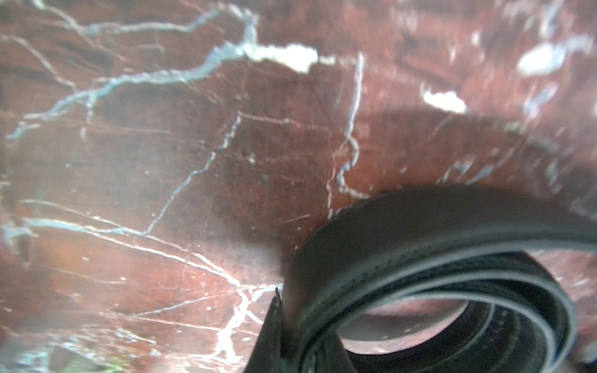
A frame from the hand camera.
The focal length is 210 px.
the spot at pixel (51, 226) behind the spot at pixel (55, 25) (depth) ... 3.2 cm
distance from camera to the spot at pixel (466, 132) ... 7.3 cm
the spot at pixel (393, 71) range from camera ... 6.4 cm
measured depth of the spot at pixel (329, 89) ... 6.6 cm
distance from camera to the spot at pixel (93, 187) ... 8.1 cm
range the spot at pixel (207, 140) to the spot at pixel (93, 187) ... 5.1 cm
